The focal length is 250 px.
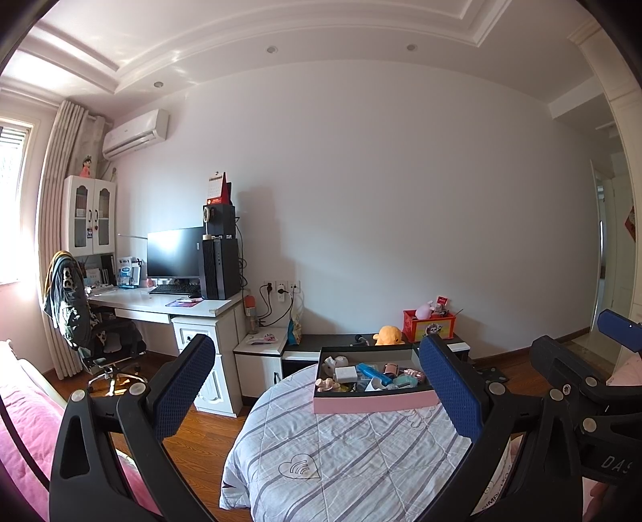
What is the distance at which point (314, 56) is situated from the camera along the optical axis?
147.7 centimetres

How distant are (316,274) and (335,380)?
1147mm

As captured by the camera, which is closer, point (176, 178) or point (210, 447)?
point (210, 447)

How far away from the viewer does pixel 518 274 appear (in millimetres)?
1552

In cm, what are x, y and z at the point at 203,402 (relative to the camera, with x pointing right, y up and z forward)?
(-70.4, -86.9, 126.4)

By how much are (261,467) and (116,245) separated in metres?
2.444

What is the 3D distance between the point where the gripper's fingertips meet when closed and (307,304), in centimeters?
158.9

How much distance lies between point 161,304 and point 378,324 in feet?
4.773

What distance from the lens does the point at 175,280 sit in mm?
1671

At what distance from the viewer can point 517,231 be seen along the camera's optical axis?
5.021 ft

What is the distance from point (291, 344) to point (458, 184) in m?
1.653

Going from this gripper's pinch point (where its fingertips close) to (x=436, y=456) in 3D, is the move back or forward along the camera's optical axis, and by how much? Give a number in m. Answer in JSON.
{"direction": "forward", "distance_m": 0.159}

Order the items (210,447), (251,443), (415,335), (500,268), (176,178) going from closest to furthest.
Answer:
(251,443), (210,447), (415,335), (500,268), (176,178)

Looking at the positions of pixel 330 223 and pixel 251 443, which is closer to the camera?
pixel 251 443

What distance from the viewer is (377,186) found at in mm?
1608

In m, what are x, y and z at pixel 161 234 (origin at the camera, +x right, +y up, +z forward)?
(-1.146, 0.220, 1.583)

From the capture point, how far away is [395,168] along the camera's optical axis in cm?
158.9

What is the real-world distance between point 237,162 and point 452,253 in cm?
171.6

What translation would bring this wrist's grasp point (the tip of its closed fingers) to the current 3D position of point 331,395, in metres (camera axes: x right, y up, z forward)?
(0.034, -0.237, 0.329)

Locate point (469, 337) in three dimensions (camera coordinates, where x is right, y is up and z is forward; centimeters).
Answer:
(122.7, -58.6, 162.8)

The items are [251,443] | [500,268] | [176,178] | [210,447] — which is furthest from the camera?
[176,178]

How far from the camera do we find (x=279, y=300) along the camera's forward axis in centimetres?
168.7

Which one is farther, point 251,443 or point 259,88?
point 259,88

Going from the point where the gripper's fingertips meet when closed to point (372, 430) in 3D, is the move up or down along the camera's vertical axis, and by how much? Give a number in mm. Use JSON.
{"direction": "down", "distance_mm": 290}

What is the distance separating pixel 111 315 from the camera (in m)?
1.271

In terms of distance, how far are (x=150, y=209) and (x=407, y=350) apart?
2.136 meters

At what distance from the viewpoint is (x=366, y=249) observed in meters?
1.645
